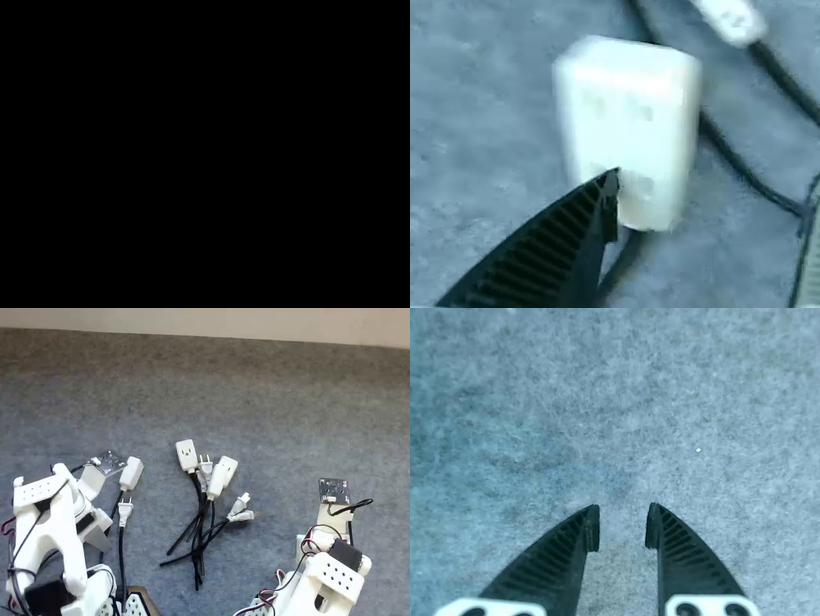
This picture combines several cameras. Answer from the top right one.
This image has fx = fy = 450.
Tell me how far into the scene the spot at pixel (x=715, y=222) sits, measured from the camera. In mm, please. A rough figure will do. Format: JSON
Answer:
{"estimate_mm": 157}
Looking from the camera, how much further away is the spot at pixel (x=763, y=278) than the spot at pixel (x=543, y=270)? In mm, please. A rough figure will do. Format: JSON
Answer:
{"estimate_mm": 76}
Which object lies further away from the lens, the spot at pixel (x=511, y=76) or the spot at pixel (x=474, y=216)? Format: JSON
Answer:
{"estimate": "spot at pixel (x=474, y=216)"}
What is the Euclidean distance between the spot at pixel (x=763, y=278) and the spot at pixel (x=511, y=76)? In mm, please. A rough figure will do. Format: JSON
Answer:
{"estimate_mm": 117}
Tell me how far it is between the spot at pixel (x=474, y=216) and the spot at pixel (x=543, y=270). In mm, please. A rough figure will do. Format: JSON
Answer:
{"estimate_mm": 65}
How far away does the spot at pixel (x=499, y=159) sit from the point where this was shot? In mm, please. A rough figure will do. Format: JSON
Answer:
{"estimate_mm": 141}
Camera-to-spot at pixel (x=458, y=16) range? In mm, please. A rough figure will do. Format: JSON
Answer:
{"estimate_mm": 119}
